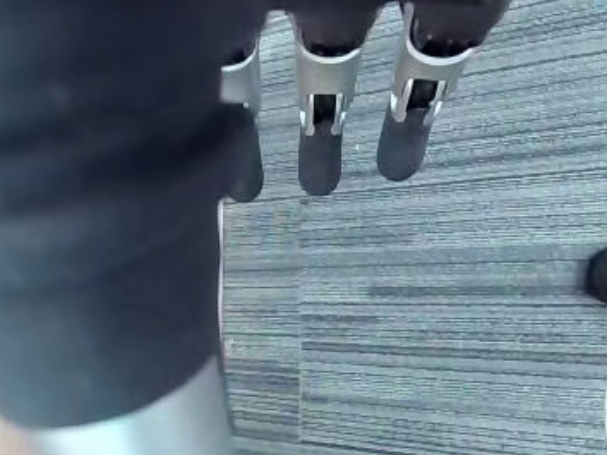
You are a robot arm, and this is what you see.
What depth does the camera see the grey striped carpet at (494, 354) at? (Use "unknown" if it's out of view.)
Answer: about 23.1 inches
